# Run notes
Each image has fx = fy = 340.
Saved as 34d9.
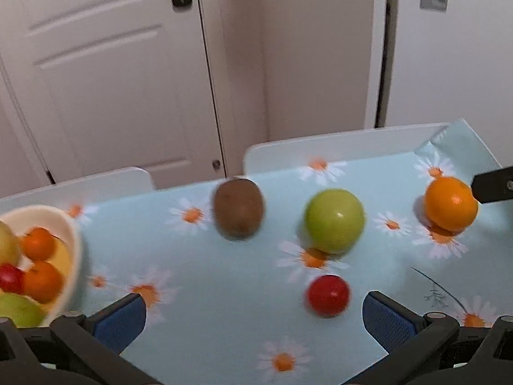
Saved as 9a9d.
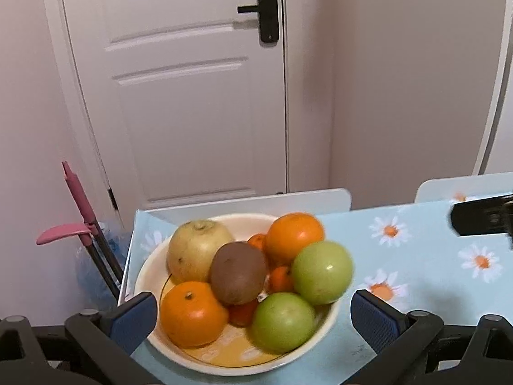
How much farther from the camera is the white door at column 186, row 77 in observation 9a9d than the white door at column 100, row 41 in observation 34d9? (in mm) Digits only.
163
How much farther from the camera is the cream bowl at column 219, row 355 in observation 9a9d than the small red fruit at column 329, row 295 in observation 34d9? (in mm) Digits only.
42
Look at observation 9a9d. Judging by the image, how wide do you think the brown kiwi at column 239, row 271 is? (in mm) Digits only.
51
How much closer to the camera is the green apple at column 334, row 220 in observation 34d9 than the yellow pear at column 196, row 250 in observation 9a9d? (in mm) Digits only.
45
